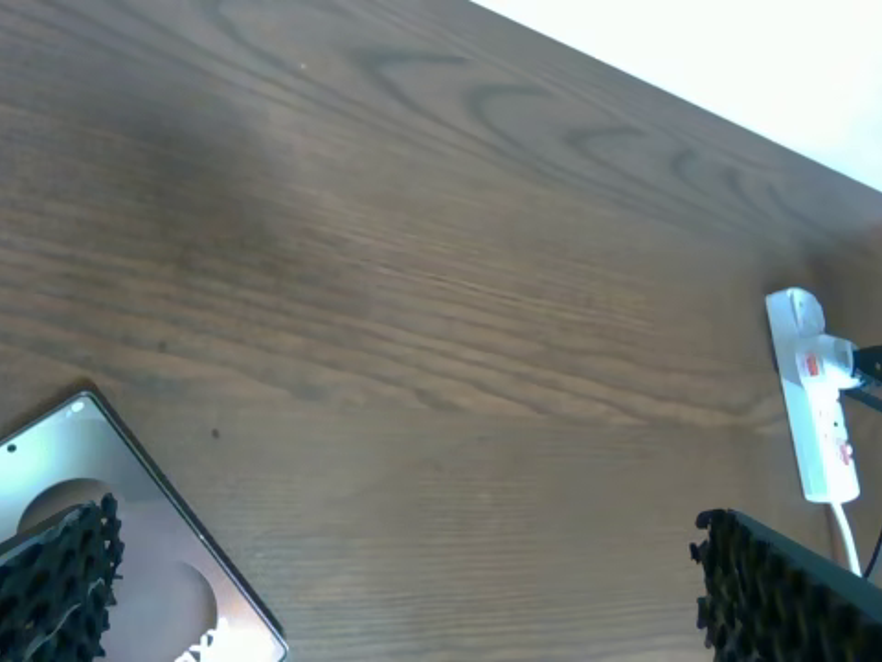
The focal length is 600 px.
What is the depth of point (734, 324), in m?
0.572
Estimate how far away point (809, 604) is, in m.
0.072
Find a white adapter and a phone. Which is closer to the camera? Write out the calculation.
White adapter: pixel (813, 355), depth ≈ 54.8 cm
Phone: pixel (188, 609), depth ≈ 28.0 cm
Depths: 28.0 < 54.8
Closer to the camera: phone
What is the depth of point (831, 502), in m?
0.545
